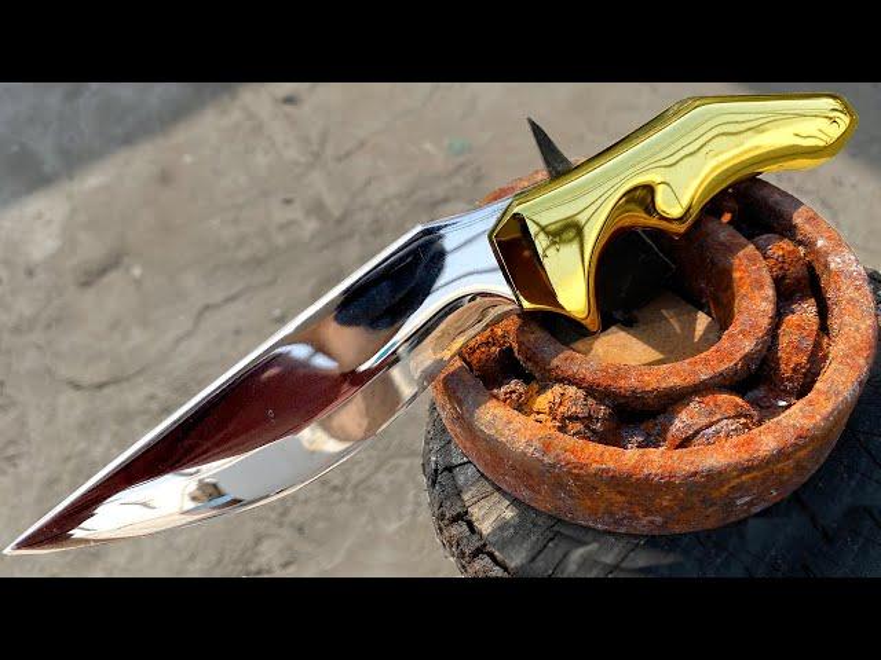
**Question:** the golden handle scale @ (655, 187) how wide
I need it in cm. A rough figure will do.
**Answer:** About 4 centimeters.

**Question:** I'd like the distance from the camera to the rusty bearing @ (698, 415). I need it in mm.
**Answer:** About 466 millimeters.

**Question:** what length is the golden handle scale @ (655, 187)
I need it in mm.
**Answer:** About 125 millimeters.

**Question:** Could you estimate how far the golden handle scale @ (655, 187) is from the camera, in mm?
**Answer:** About 490 millimeters.

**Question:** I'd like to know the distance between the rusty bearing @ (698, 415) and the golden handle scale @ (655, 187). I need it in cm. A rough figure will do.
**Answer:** About 8 centimeters.

